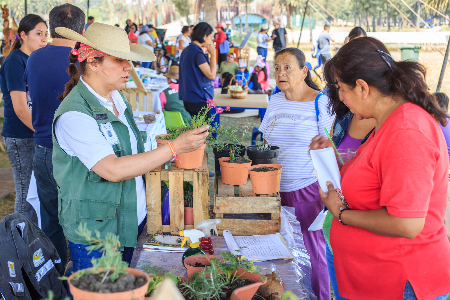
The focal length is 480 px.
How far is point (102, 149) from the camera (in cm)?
160.1
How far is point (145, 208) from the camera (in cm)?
195.6
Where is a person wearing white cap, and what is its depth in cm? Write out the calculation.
Position in the image: (105, 144)
Endpoints: (101, 254), (103, 24)
Span in pixels = √((103 - 101)² + (254 - 24)²) = 230 px
True span ≈ 82.5 cm
Depth = focal length · true span / span in pixels = 480 · 82.5 / 230 = 172.2 cm
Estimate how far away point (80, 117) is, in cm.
162.4
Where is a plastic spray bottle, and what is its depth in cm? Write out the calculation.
Position in the image: (193, 243)
Endpoints: (185, 267), (193, 229)
Span in pixels = √((193 - 185)² + (267 - 229)²) = 39 px
True span ≈ 13.0 cm
Depth = focal length · true span / span in pixels = 480 · 13.0 / 39 = 160.0 cm
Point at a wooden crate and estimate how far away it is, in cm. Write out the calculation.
Position in the image: (177, 196)
Endpoints: (147, 232), (207, 156)
Span in pixels = √((207 - 147)² + (232 - 156)²) = 97 px
True span ≈ 38.1 cm
Depth = focal length · true span / span in pixels = 480 · 38.1 / 97 = 188.5 cm
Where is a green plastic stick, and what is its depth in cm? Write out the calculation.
Position in the image: (333, 145)
Endpoints: (324, 127), (343, 164)
Span in pixels = √((343 - 324)² + (164 - 127)²) = 42 px
True span ≈ 15.1 cm
Depth = focal length · true span / span in pixels = 480 · 15.1 / 42 = 172.6 cm
